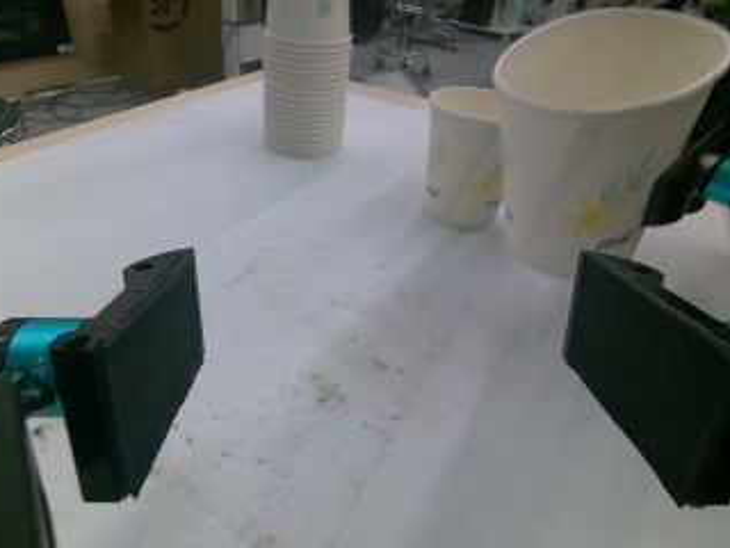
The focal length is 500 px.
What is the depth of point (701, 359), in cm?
6.9
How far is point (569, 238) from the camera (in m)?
0.186
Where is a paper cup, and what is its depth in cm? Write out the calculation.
Pixel: (607, 76)
Edges: (494, 77), (664, 166)
Apparent size = sqrt((664 - 494)^2 + (166 - 77)^2) = 192 px
Actual size: about 6.5 cm
Depth = focal length * actual size / apparent size = 500 * 6.5 / 192 = 16.9 cm
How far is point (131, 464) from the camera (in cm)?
7.2
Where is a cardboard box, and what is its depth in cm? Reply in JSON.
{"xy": [167, 30], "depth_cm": 230.0}
